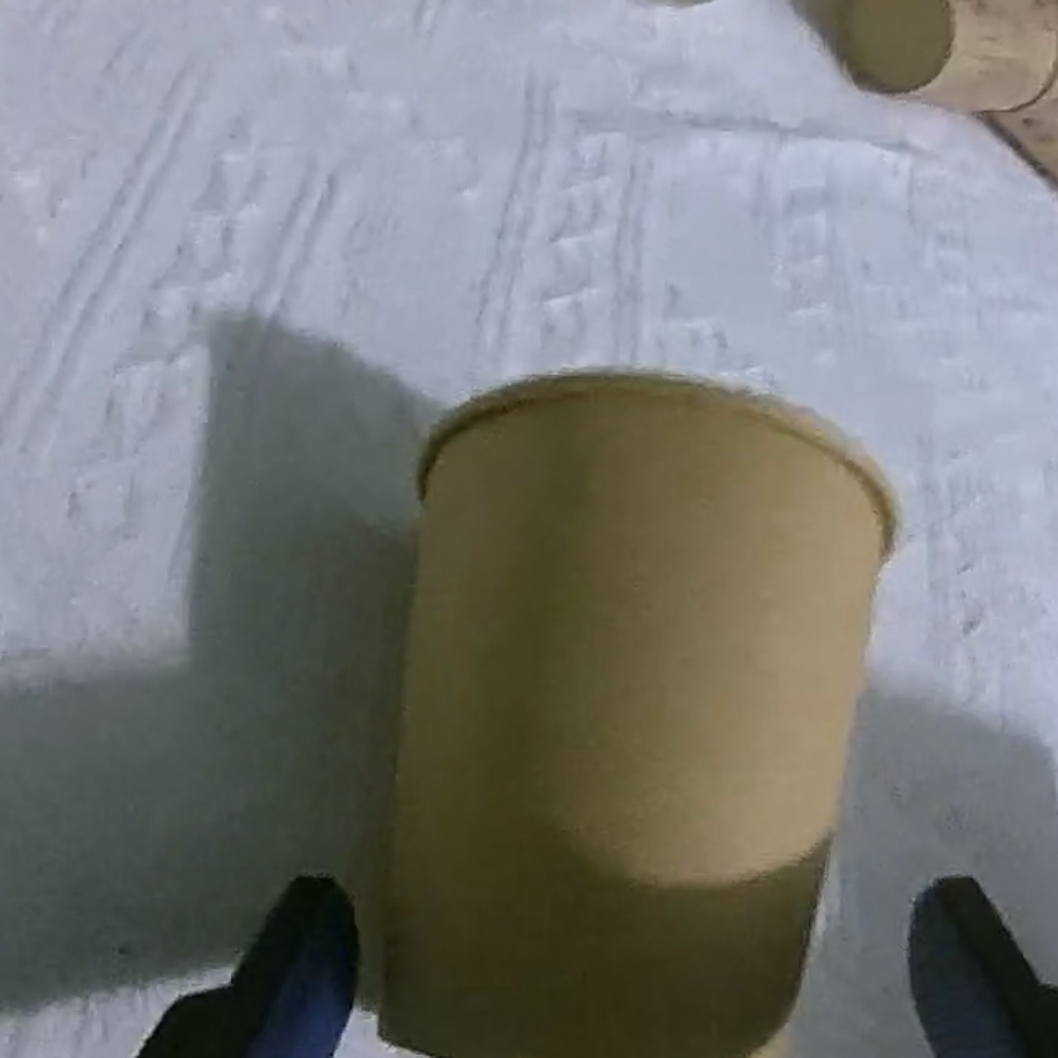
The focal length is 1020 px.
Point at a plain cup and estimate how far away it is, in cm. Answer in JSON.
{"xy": [644, 588], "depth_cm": 11.1}
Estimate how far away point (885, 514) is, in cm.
13.3
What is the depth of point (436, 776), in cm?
11.7
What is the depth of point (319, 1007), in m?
0.102
